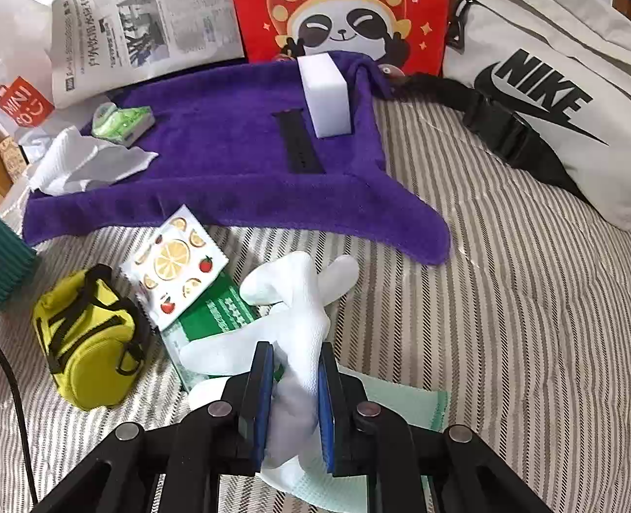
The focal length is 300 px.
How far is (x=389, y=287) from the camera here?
0.167 metres

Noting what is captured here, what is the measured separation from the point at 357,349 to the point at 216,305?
8.2cm

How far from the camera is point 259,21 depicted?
255 millimetres

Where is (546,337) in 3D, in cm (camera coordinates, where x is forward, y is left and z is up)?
(14.0, -14.3, -4.6)

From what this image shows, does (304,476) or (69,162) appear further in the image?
(69,162)

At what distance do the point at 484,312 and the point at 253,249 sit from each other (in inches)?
5.72

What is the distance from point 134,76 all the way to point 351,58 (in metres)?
0.276

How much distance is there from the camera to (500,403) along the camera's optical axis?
0.407 feet

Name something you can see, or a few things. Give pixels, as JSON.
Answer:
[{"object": "cartoon panda", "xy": [336, 5]}, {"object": "beige fabric waist bag", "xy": [571, 88]}]

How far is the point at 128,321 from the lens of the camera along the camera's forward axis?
0.142 m

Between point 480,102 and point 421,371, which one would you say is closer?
point 421,371

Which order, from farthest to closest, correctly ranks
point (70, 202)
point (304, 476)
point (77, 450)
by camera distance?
point (70, 202)
point (77, 450)
point (304, 476)

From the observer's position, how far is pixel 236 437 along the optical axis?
68 mm

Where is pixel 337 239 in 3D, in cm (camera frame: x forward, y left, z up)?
(18.6, -1.3, 1.1)

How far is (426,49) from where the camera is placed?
256 millimetres

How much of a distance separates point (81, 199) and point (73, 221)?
31 millimetres

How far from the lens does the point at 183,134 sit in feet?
0.885

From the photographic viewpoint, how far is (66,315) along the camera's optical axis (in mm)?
147
